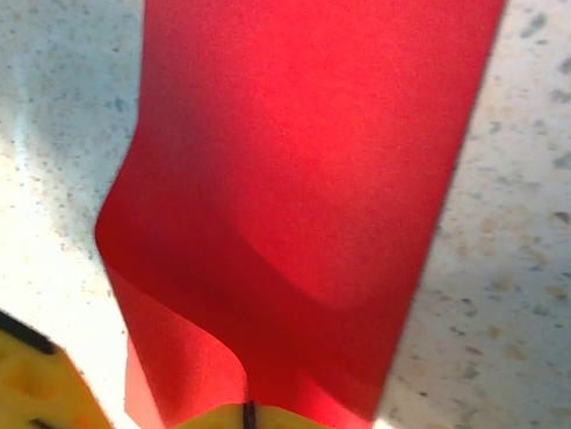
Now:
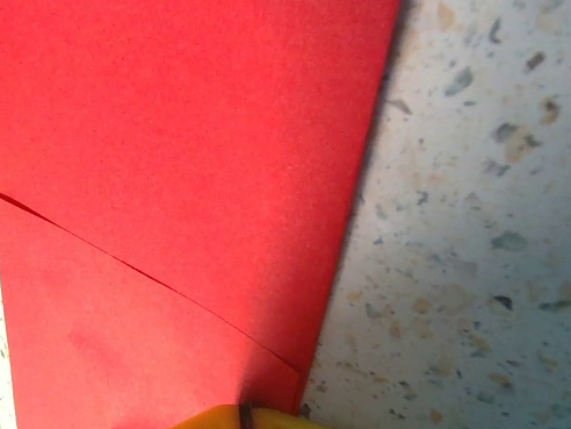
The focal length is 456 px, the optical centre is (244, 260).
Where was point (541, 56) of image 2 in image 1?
out of view
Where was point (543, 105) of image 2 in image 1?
out of view
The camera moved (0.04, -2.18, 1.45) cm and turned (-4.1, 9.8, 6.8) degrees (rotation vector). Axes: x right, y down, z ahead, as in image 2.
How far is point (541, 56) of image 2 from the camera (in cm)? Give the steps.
In image 1: out of view, so can't triangulate
Depth by eye: about 4.9 cm
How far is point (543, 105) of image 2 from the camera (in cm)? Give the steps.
In image 1: out of view, so can't triangulate
Depth by eye: about 5.1 cm
